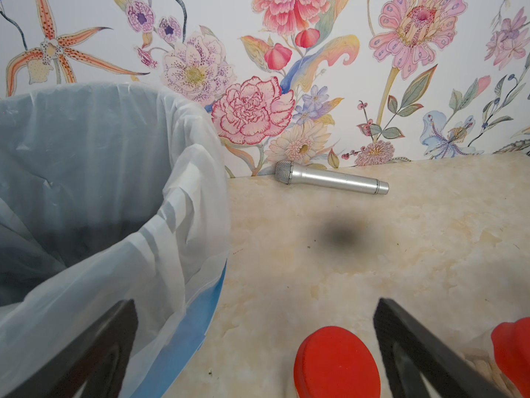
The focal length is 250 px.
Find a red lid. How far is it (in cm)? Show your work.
Pixel: (336, 364)
Opposite edges: (295, 363), (375, 363)
Size in pixels = 375 - 295 = 80 px
Physical size ≈ 6.8 cm
Distance from the camera = focal length * physical size / size in pixels = 250 * 6.8 / 80 = 21.2 cm
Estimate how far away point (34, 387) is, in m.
0.058
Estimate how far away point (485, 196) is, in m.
0.523
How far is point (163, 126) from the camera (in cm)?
25.3
